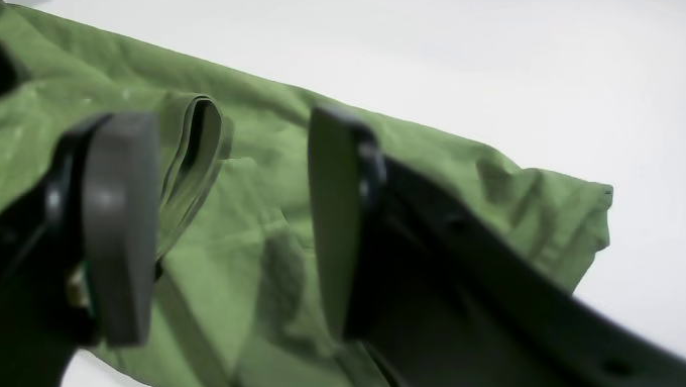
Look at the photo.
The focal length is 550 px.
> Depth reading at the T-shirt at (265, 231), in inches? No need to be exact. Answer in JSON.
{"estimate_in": 12}
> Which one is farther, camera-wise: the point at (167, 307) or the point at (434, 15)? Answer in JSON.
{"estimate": "point at (434, 15)"}
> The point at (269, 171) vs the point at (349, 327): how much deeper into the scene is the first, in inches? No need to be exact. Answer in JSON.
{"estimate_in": 9}
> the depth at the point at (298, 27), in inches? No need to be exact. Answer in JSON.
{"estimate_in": 14}
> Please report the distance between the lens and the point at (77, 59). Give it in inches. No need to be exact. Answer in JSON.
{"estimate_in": 13}
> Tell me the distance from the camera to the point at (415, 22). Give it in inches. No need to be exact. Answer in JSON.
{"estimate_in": 15}
